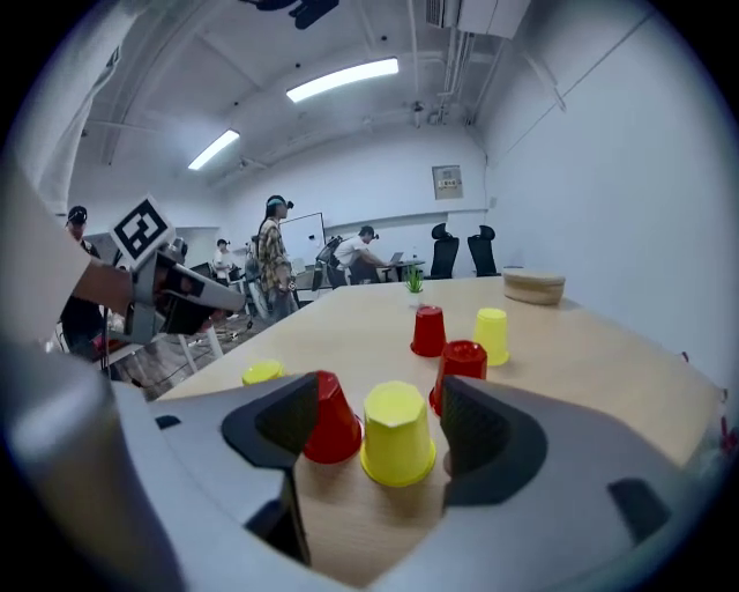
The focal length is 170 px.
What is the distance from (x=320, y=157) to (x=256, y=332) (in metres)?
3.20

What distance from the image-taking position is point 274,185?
2958 millimetres

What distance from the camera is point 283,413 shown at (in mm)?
61

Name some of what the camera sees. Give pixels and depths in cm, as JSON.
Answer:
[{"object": "red cup", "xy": [333, 423], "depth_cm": 13.1}]

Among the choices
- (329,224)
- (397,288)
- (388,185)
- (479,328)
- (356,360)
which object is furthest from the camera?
(329,224)

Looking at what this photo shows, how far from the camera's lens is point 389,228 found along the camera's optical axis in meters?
2.83

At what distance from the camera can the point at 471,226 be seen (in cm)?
250.1

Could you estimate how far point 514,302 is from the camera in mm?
472

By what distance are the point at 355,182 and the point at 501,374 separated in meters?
3.21

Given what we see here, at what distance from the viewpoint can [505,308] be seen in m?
0.45

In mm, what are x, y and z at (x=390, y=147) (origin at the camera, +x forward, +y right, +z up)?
(2395, 247, 2401)

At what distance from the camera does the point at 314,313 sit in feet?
1.94

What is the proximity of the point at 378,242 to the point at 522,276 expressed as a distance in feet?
8.66

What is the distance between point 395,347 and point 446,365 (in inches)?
6.81

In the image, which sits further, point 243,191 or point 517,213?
point 243,191

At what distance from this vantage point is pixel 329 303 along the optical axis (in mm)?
704

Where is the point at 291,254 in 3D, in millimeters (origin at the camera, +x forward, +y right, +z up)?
(3079, -1603, 708)

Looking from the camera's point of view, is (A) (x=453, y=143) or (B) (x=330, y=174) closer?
(A) (x=453, y=143)
